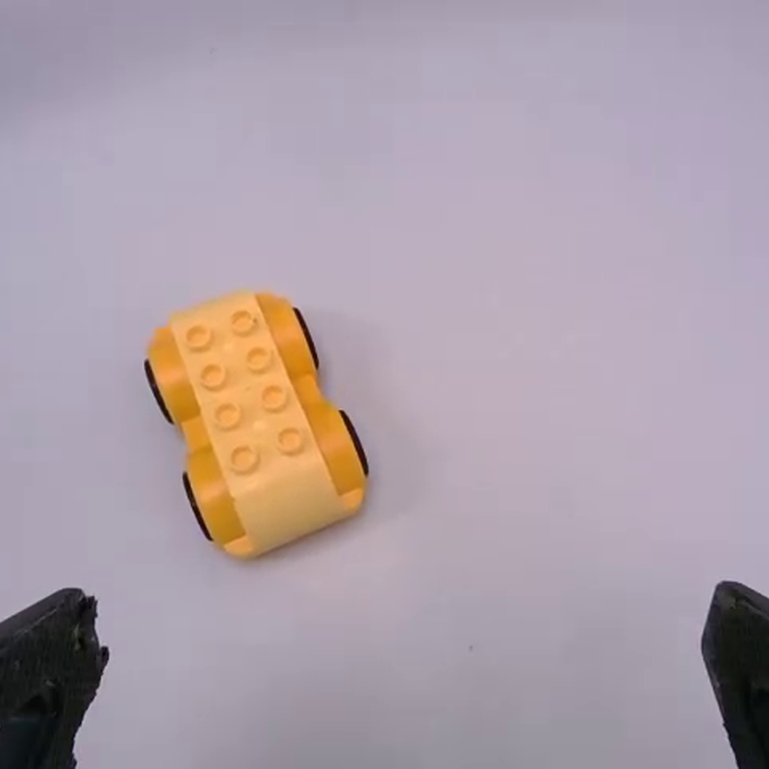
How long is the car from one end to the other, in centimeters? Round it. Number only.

9

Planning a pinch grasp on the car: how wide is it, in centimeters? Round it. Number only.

5

